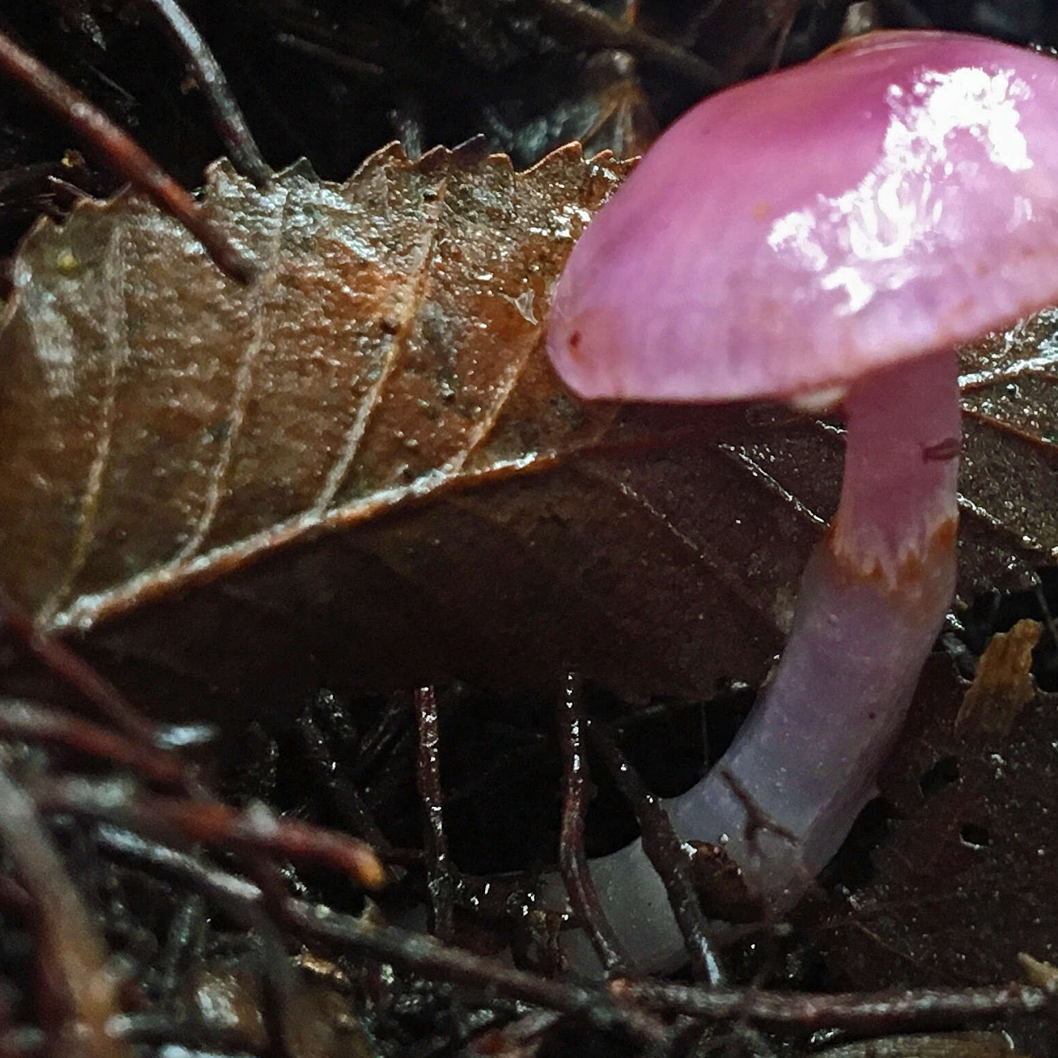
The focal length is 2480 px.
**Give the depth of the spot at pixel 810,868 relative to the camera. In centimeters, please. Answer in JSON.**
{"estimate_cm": 12}

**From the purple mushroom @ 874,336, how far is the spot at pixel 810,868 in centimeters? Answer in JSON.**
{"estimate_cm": 3}

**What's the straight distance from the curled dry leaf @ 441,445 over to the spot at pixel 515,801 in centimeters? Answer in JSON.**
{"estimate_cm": 2}

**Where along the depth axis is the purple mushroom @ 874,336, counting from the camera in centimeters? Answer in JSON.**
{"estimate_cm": 10}

